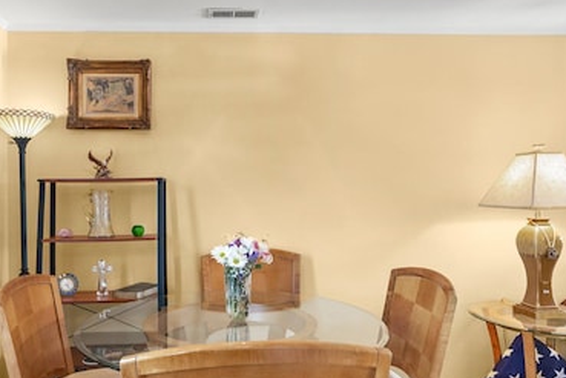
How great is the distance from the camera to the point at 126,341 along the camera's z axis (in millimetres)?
1689

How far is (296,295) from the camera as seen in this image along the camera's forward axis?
2569mm

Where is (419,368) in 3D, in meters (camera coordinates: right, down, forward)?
(0.51, 0.68, 1.79)

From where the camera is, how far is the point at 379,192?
3087 mm

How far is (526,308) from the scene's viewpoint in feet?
9.05

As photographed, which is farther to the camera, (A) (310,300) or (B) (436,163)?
(B) (436,163)

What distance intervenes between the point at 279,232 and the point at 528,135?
5.68 ft

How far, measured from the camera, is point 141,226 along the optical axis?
277 centimetres

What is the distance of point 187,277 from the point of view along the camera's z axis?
288cm

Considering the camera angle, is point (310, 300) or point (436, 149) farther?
point (436, 149)

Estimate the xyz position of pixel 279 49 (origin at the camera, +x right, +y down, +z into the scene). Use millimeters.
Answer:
(-34, -869, 3038)

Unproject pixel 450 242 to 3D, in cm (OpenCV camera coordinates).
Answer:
(107, 35, 315)

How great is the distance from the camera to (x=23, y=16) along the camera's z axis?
107 inches

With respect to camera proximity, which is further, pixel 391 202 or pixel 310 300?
pixel 391 202

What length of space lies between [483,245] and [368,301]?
0.84m

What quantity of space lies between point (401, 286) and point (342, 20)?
5.69 feet

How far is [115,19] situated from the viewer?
9.30ft

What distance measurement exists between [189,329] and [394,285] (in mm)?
972

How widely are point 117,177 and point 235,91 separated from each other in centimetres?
92

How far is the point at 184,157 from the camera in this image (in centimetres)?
291

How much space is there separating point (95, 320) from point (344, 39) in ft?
7.40
